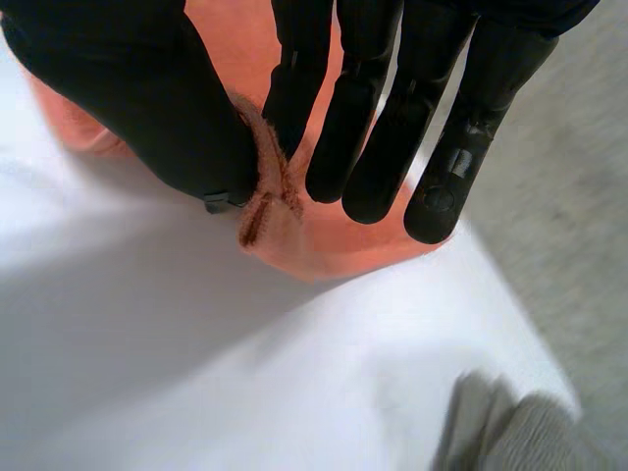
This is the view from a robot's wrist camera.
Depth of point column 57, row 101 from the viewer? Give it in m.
approximately 0.180 meters
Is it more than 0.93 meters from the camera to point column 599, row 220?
no
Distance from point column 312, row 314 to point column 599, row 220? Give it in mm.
approximately 439 millimeters
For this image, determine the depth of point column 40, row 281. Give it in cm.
approximately 14.4 centimeters
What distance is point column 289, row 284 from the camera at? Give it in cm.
approximately 23.5 centimeters
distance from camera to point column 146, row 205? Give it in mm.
approximately 192 millimeters
